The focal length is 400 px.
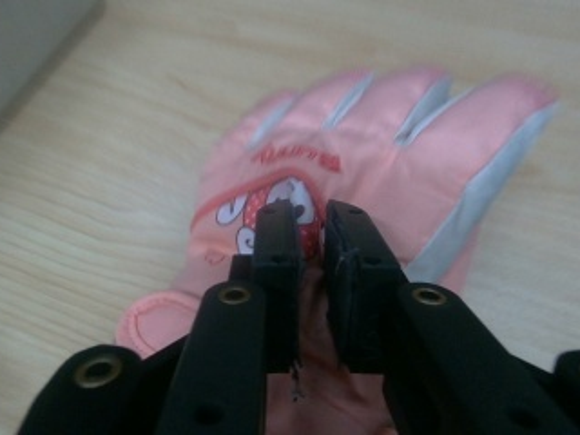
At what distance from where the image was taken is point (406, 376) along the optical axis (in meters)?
0.067

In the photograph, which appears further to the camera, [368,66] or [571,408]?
[368,66]

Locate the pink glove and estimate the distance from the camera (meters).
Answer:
[394,136], 0.135 meters

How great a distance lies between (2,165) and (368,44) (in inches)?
9.56

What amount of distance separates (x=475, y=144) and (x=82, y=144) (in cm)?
21.4

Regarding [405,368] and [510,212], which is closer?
[405,368]

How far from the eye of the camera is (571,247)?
0.197 meters

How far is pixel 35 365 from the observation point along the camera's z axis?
6.86 inches

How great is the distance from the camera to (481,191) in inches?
4.81

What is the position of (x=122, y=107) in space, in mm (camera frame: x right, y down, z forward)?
(-107, -70, 245)

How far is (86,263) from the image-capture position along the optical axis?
0.645 feet

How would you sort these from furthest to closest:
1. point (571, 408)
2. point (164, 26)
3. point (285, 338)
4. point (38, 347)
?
point (164, 26) → point (38, 347) → point (285, 338) → point (571, 408)

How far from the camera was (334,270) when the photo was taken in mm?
91

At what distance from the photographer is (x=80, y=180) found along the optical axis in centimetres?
22.0

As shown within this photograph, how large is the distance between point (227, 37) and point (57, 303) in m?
0.201

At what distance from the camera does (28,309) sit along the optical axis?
18.6 cm

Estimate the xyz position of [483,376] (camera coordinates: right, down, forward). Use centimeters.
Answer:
(2.6, 2.1, 5.4)

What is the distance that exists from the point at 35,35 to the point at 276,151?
0.209m
